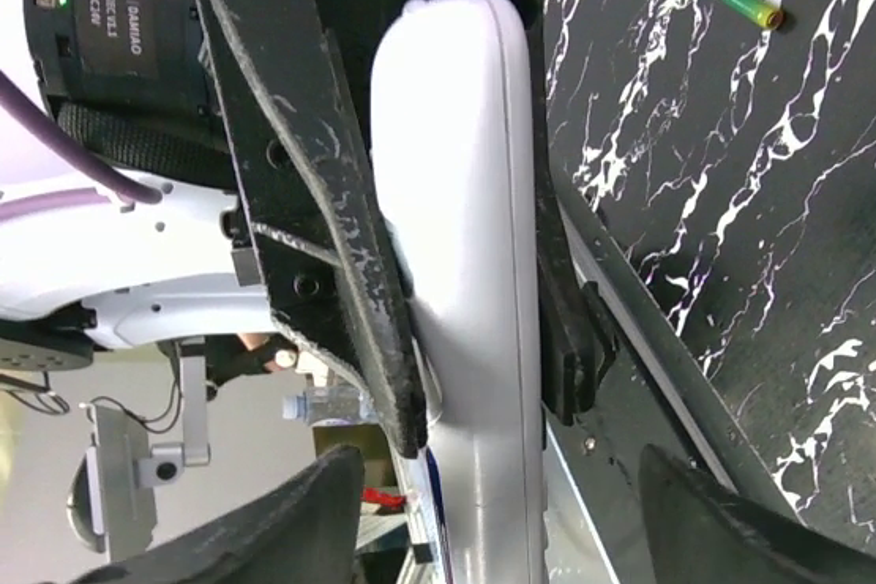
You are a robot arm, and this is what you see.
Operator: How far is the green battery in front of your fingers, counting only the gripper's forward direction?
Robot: Ignoring sideways offset, the green battery is ahead of the fingertips along the gripper's pointing direction by 26.3 centimeters.
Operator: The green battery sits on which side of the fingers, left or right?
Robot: Relative to my fingers, the green battery is on my right.
